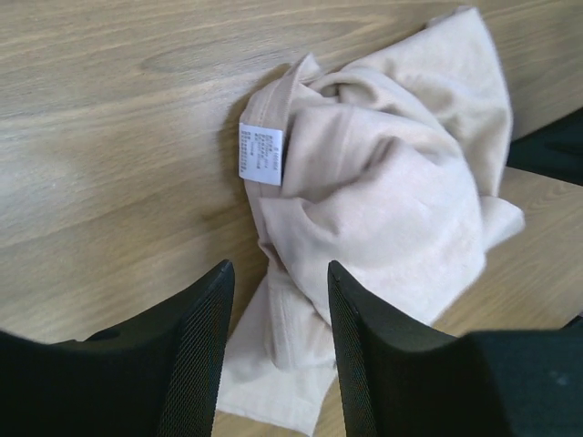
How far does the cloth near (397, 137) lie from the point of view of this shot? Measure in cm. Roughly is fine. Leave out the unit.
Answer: 19
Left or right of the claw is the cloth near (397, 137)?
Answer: right
